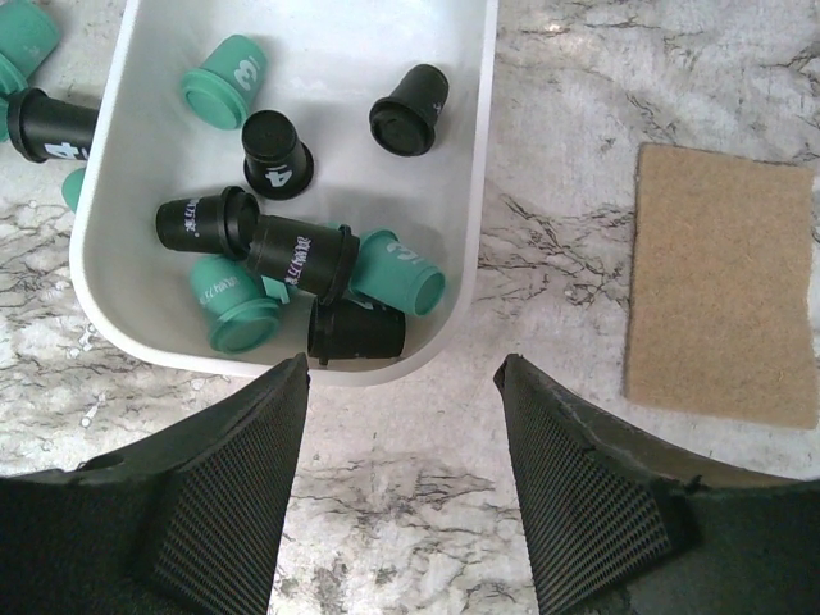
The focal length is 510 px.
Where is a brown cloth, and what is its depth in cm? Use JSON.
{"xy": [719, 345], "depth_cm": 26.7}
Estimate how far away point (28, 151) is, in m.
0.248
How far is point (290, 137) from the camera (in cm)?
23.4
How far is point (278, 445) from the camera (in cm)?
11.4
